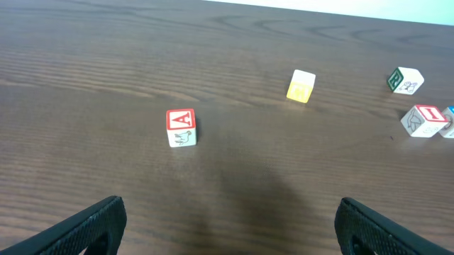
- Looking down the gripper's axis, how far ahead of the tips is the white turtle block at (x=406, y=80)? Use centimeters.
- Estimated 26.6cm.
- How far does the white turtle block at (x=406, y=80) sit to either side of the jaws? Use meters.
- It's 0.265m right.
